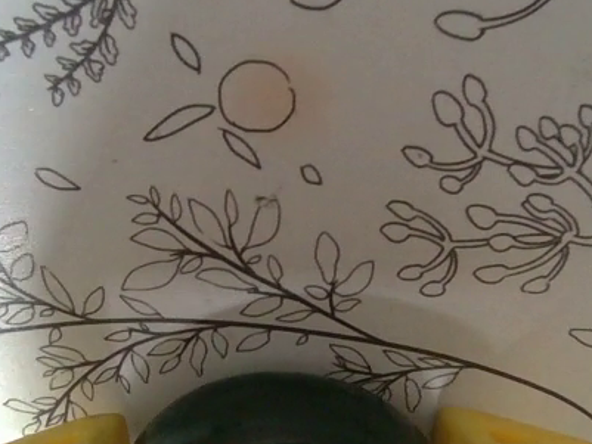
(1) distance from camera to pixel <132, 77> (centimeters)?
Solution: Approximately 6.6 centimeters
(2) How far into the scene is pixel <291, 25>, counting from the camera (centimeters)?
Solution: Approximately 6.3 centimeters
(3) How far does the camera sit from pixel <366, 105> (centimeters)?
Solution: Approximately 6.8 centimeters
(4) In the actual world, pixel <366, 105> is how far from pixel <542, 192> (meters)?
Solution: Approximately 0.025 meters
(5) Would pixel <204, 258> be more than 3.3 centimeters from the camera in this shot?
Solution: Yes
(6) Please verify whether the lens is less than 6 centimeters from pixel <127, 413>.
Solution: No
